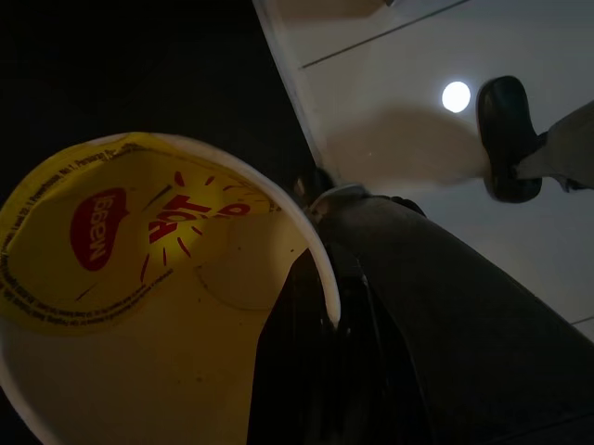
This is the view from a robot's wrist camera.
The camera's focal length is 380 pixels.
Which object has the greater depth, point <464, 171> or the noodle cup @ <139, 279>?
1) the noodle cup @ <139, 279>
2) point <464, 171>

2)

How far off is point <142, 258> from whoever took this picture?
1) 5.5 centimeters
2) 11.9 centimeters

2)

How much distance lies between the noodle cup @ <139, 279> and point <142, 258>, point to point?

0.7 centimeters.

Estimate the distance that separates point <180, 203> and point <284, 48>.
1) 23.8 centimeters
2) 49.7 centimeters

2)

